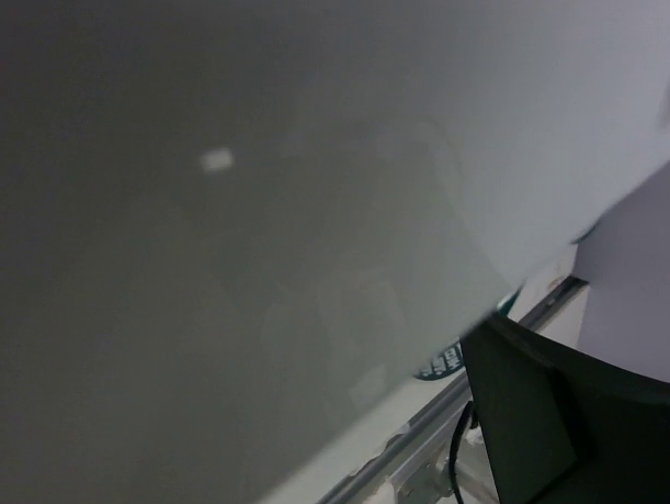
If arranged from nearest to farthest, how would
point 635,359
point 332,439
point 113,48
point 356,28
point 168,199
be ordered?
point 113,48, point 168,199, point 356,28, point 332,439, point 635,359

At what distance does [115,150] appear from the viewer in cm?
13.8

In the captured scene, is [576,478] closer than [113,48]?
Yes

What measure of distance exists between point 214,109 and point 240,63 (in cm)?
1.9

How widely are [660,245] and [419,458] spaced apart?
375 millimetres

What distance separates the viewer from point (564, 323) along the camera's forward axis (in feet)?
1.769

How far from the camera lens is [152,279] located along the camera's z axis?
0.161 metres

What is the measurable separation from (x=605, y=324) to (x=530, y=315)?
16.8cm

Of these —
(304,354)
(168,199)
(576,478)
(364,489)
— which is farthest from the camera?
(364,489)

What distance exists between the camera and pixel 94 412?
8.8 centimetres

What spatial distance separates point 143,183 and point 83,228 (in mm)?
24

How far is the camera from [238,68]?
157 mm

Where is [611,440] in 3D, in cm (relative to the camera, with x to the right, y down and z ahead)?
(4.3, 2.9, 6.4)

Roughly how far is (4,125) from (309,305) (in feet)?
0.469

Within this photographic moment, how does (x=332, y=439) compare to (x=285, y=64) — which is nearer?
(x=285, y=64)

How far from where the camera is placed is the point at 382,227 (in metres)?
0.238

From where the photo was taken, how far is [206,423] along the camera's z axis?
198 mm

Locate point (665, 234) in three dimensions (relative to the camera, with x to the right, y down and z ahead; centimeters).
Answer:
(37.6, -2.0, 47.5)

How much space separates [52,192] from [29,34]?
4.3 cm

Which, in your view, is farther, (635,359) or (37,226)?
(635,359)

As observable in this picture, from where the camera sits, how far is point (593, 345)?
0.586 metres

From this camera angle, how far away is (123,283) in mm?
154

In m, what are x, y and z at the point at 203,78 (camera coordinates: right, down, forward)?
(-0.046, -0.060, 0.150)
